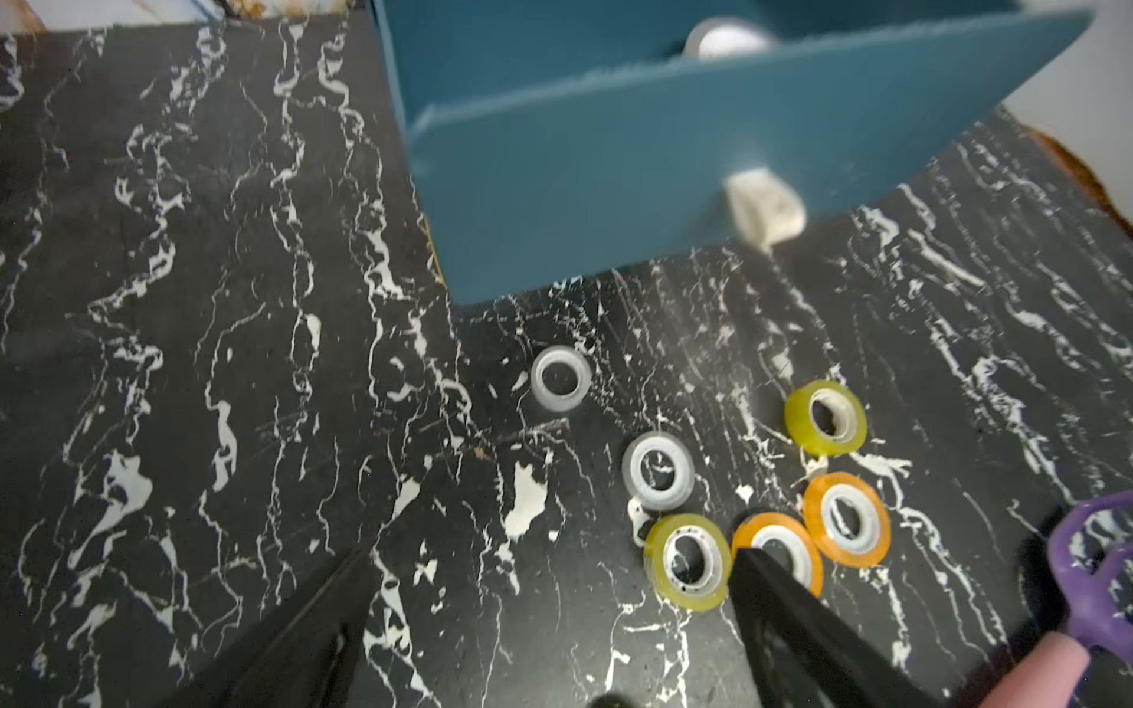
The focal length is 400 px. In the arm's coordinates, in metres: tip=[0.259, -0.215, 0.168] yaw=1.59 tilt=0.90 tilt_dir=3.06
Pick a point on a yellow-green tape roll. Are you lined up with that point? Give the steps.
Yellow-green tape roll: at (698, 596)
Spot straight below the gripper: (522, 550)
Gap right in the picture ~ 0.100 m
Gap up in the picture ~ -0.023 m
Picture right, in the arm's axes = (cos(yaw), sin(yaw)) = (cos(1.59), sin(1.59)) = (-0.019, 1.000)
Picture up, in the arm's axes = (-sin(yaw), cos(yaw)) = (-1.000, -0.019)
Move = gap right * picture right + gap up * picture up = 0.100 * (-0.019, 1.000) + (-0.023) * (-1.000, -0.019) = (0.021, 0.100) m
Goal = tip + move = (0.259, -0.215) + (0.021, 0.100) = (0.280, -0.115) m
Distance to move = sqrt(0.021**2 + 0.100**2) = 0.102 m
Lined up (within 0.02 m)? 0.102 >= 0.02, so no
